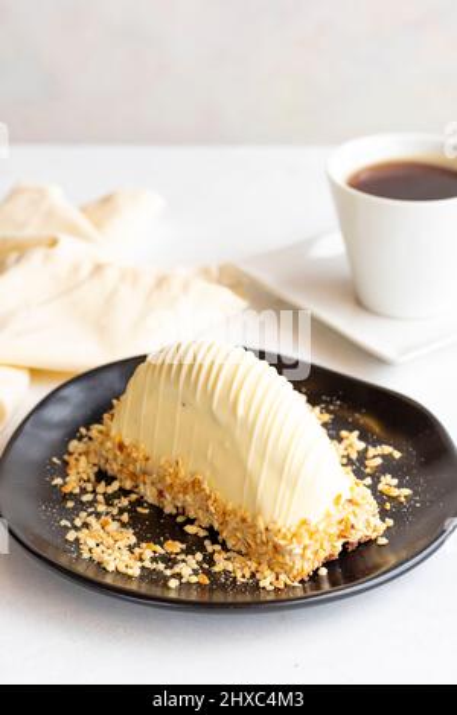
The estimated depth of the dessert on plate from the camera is 67.0 centimetres.
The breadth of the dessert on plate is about 6.5 centimetres.
